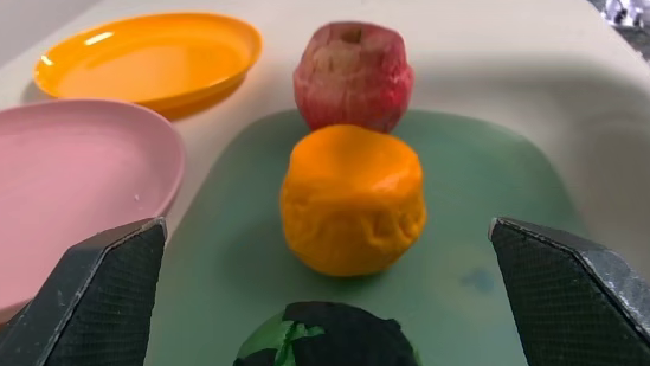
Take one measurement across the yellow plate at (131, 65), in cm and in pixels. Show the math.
Actual size ~ 19.2 cm
Endpoints: (34, 65), (252, 65)
Size in pixels = 252 - 34 = 218 px
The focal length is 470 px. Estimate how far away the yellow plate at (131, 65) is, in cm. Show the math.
Distance from the camera = focal length * actual size / size in pixels = 470 * 19.2 / 218 = 41.4 cm
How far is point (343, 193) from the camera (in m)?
0.189
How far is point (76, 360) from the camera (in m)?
0.063
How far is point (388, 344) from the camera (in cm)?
13.4
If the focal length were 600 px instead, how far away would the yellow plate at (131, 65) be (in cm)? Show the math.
Distance from the camera = focal length * actual size / size in pixels = 600 * 19.2 / 218 = 52.8 cm
